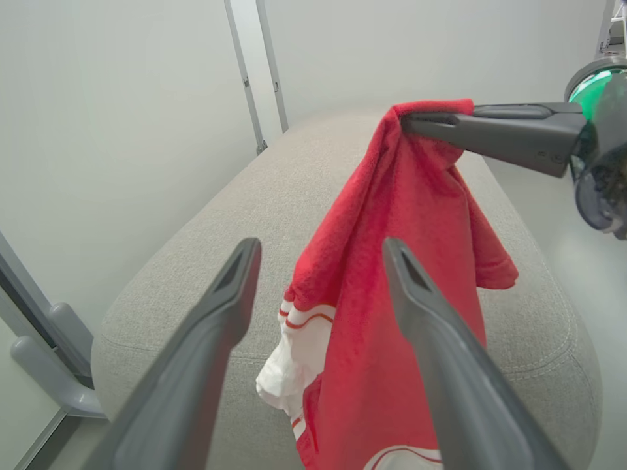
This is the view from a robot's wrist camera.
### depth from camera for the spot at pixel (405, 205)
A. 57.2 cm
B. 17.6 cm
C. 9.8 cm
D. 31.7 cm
B

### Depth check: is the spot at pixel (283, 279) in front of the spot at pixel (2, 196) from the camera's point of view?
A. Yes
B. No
A

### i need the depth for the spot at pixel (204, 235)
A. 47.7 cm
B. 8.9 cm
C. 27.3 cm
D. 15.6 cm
A

